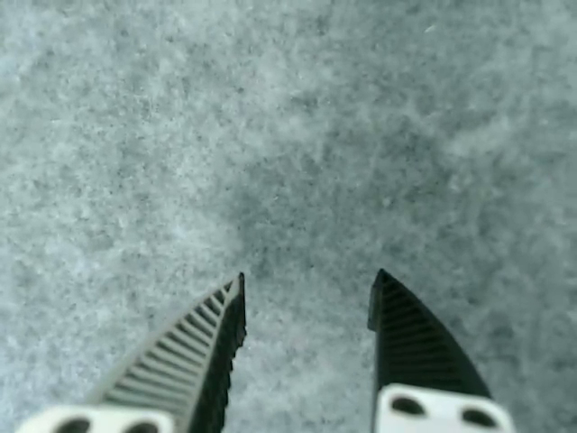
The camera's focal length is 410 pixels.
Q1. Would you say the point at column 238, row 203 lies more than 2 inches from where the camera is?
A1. yes

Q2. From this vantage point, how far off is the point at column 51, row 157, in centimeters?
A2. Roughly 14.6 centimeters.

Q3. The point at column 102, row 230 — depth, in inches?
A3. Roughly 5.8 inches.

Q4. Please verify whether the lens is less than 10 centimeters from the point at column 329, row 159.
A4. no

